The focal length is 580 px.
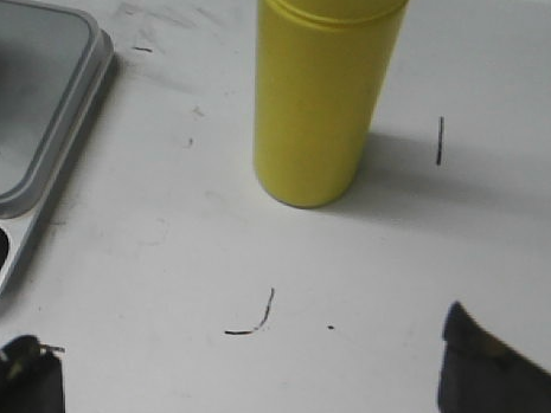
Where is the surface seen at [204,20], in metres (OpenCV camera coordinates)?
(-0.052, -0.135, 0.424)

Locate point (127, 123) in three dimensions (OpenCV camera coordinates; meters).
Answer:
(-0.096, -0.054, 0.373)

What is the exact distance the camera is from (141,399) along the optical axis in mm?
289

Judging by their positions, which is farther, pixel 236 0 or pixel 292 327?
pixel 236 0

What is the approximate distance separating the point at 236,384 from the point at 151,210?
11.4 cm

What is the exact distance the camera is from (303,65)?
24.7 cm

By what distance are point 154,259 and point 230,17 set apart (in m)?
0.20

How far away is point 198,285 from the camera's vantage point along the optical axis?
32.1 centimetres

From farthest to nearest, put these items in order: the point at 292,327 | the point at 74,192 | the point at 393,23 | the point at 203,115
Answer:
the point at 203,115 > the point at 74,192 > the point at 292,327 > the point at 393,23

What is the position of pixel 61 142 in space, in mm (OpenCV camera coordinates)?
(-125, -37, 334)

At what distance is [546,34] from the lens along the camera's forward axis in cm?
43.2

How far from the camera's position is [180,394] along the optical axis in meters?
0.29

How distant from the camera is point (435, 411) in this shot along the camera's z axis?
0.29 metres

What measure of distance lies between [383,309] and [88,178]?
0.19m

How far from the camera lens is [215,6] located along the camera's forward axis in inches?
16.98

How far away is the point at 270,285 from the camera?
0.32 metres

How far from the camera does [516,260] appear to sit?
1.118 ft

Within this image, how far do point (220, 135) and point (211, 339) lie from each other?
0.13 m

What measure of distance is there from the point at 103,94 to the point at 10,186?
10.6 cm

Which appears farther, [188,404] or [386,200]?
[386,200]

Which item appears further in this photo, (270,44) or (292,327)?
(292,327)

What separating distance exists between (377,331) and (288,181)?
94mm

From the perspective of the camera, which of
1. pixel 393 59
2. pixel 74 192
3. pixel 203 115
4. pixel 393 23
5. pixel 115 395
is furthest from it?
pixel 393 59
